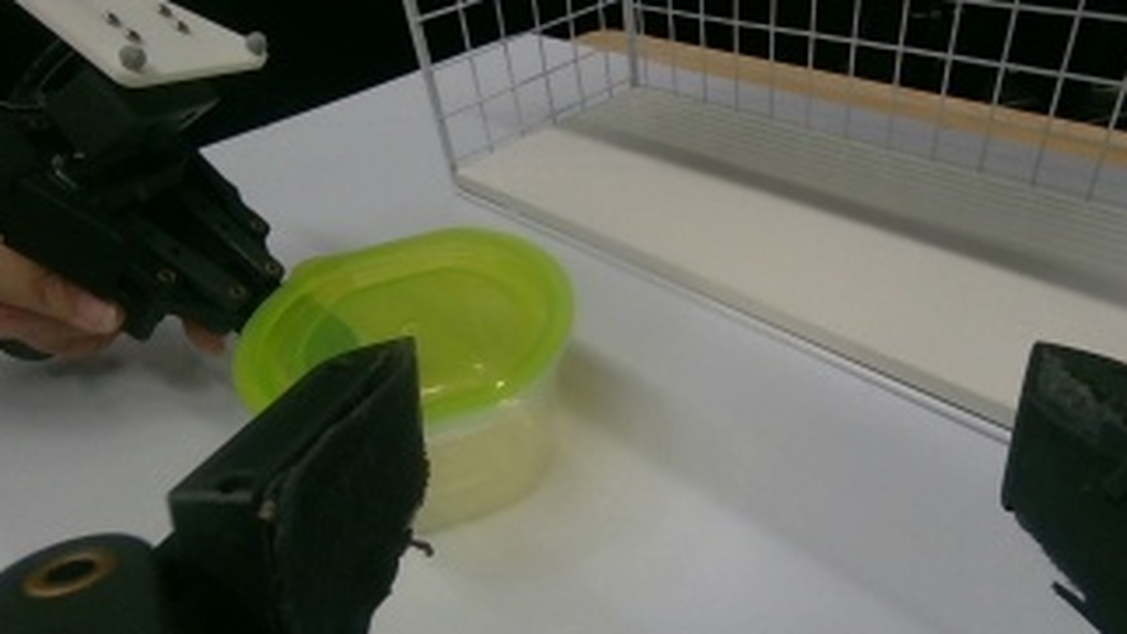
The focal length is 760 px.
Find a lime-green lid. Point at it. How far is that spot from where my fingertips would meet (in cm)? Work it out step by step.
Where the fingertips would meet: at (699, 394), depth ~ 11.2 cm
Lime-green lid: at (463, 288), depth ~ 29.9 cm
Ahead = object depth - fingertip depth = 29.9 - 11.2 = 18.7 cm
Right of the fingertips ~ -7.8 cm
Down from the fingertips ~ -3.0 cm
Total distance = sqrt(ahead**2 + right**2 + down**2) = sqrt(18.7**2 + (-7.8)**2 + (-3.0)**2) = 20.5 cm
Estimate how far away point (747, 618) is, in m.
0.216
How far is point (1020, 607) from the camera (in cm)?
21.2
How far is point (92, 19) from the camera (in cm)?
23.0
